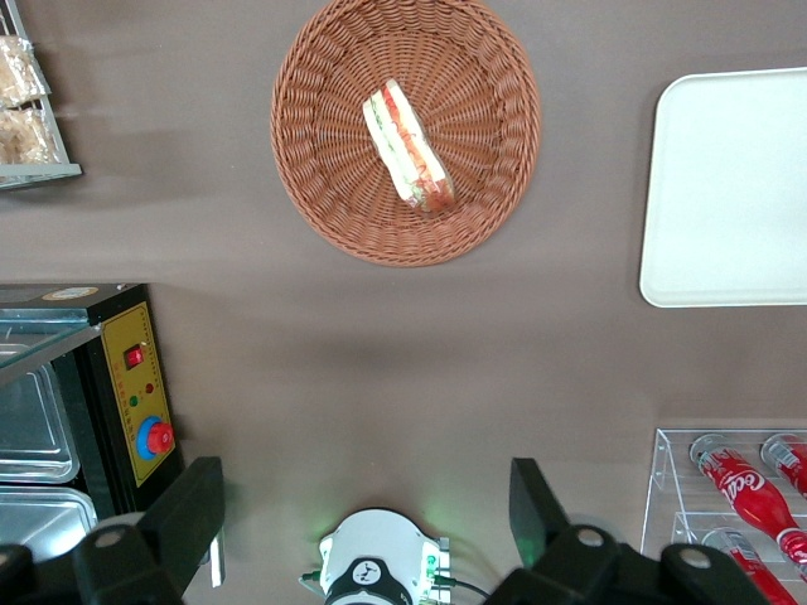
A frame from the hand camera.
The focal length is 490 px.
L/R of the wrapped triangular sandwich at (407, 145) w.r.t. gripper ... Right.
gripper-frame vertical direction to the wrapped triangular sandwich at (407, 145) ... Up.
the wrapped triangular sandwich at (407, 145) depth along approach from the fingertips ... 35.9 cm.
